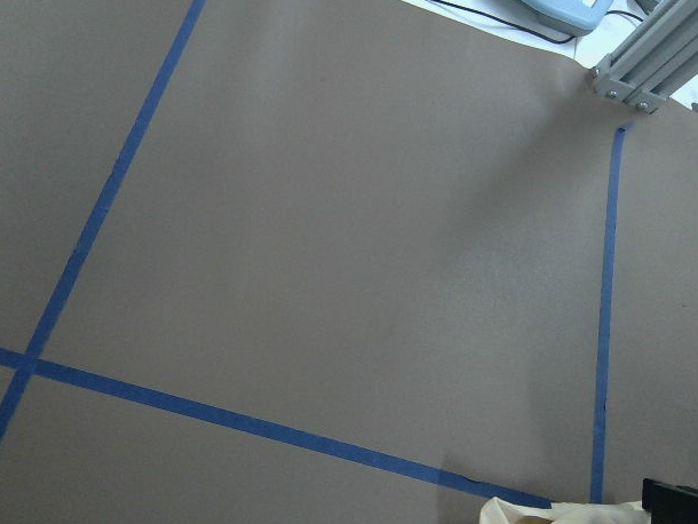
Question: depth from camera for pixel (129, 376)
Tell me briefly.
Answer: 34.2 cm.

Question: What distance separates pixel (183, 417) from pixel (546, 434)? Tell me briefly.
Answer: It comes to 25.5 cm.

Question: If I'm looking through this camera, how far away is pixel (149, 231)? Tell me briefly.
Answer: Roughly 37.6 cm from the viewpoint.

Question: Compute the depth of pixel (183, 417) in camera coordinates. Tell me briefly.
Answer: Somewhere near 34.1 cm.

